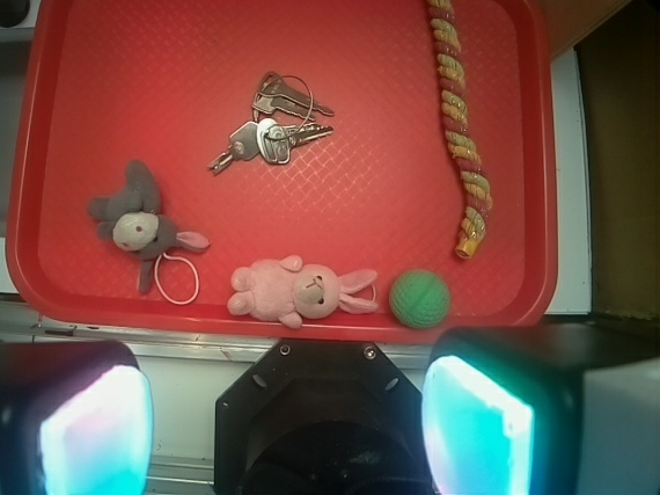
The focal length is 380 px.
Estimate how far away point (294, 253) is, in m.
0.294
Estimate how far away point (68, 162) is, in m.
0.307
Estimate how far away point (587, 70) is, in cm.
30.2
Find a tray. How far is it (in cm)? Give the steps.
Pixel: (51, 274)
Edges: (20, 130), (548, 155)
Span in pixels = √((548 − 20)² + (155 − 130)²) = 529 px
True span ≈ 42.2 cm
Depth = focal length × true span ÷ span in pixels = 380 × 42.2 ÷ 529 = 30.3 cm
